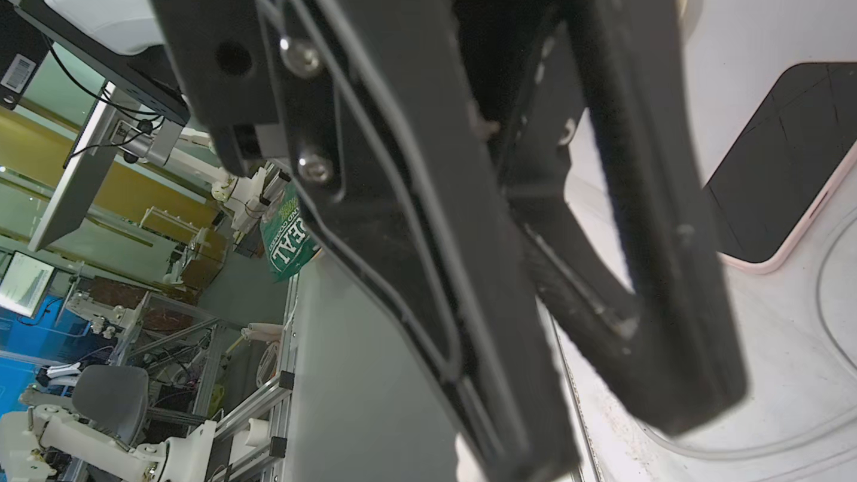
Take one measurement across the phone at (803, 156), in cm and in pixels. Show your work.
Actual span ~ 8.2 cm
Opposite edges: (750, 119), (839, 182)
Apparent span = sqrt((839 - 750)**2 + (182 - 119)**2) = 109 px
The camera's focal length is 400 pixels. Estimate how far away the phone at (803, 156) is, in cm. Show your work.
Distance from the camera = focal length * actual span / apparent span = 400 * 8.2 / 109 = 30.1 cm
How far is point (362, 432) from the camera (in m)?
0.541
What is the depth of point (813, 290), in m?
0.256
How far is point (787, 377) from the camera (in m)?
0.250
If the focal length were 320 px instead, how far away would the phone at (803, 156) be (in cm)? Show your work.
Distance from the camera = focal length * actual span / apparent span = 320 * 8.2 / 109 = 24.1 cm
